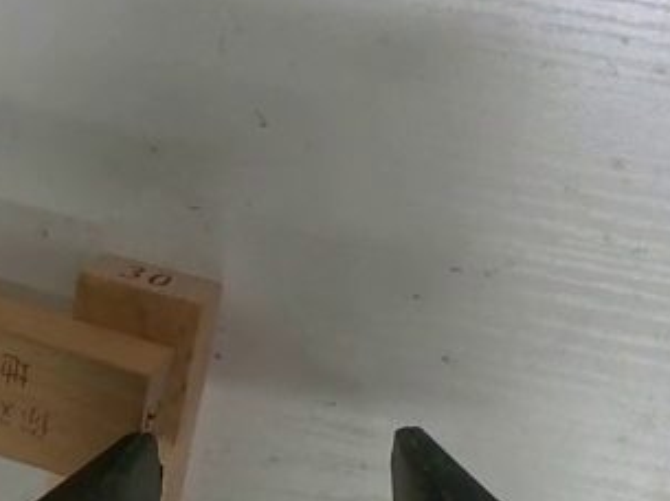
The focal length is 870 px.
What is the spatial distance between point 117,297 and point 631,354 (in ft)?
0.31

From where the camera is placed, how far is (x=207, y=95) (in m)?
0.16

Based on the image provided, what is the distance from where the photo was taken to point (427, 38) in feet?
0.50

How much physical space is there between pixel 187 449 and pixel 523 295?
73mm

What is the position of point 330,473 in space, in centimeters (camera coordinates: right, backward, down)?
(-0.1, -17.4, 4.5)

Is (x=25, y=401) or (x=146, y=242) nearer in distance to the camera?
(x=25, y=401)

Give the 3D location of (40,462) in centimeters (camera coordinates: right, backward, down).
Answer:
(-5.2, -14.9, 3.8)

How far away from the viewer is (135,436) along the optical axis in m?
0.14

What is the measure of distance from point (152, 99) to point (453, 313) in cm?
6.8

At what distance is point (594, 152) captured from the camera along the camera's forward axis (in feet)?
0.51

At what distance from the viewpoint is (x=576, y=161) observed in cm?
15.5

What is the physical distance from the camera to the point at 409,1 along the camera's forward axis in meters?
0.15

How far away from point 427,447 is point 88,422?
5.9 centimetres

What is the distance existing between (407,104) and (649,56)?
4.1 centimetres

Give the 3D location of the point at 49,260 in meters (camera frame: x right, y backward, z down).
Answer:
(-0.057, -0.172, 0.002)

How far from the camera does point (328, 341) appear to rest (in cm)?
16.8

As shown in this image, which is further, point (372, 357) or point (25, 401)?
point (372, 357)

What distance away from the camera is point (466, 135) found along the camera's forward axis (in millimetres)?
156

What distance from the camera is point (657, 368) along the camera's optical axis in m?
0.16

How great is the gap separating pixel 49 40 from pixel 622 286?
0.11m

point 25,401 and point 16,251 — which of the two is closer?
point 25,401
